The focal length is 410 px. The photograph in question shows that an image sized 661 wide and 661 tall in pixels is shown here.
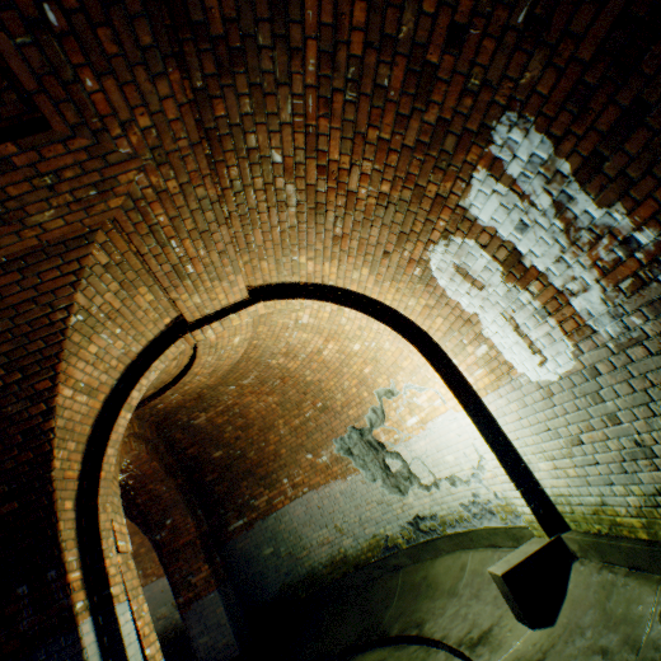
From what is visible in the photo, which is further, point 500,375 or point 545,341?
point 500,375

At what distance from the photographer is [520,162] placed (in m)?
2.60

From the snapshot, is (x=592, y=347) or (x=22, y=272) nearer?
(x=592, y=347)

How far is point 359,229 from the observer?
4071 mm

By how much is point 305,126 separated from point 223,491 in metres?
7.69

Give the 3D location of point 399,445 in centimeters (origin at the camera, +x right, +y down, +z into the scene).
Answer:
(121, 200, 709)

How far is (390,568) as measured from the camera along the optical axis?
7.41 meters

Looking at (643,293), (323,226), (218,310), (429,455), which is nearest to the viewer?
(643,293)

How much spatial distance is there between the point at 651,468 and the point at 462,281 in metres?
2.03

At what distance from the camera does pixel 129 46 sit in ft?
7.22

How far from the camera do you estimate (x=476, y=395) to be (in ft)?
15.9

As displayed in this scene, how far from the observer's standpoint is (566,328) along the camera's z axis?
10.1ft

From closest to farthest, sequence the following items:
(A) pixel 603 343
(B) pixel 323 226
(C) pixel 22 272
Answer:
(A) pixel 603 343 → (C) pixel 22 272 → (B) pixel 323 226

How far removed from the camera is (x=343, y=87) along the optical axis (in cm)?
272

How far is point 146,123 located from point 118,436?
138 inches

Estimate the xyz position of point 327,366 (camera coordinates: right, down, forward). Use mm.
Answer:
(-53, 650, 7333)

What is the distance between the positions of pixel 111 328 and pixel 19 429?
120cm

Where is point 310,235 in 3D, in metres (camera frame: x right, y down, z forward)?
(-0.21, -1.01, 4.32)

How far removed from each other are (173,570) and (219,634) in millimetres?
1378

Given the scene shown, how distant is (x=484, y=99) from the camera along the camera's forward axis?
2.44 meters

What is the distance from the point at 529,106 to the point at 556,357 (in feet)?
6.36

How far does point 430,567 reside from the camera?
6.65 meters

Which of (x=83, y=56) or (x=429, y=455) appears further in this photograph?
(x=429, y=455)
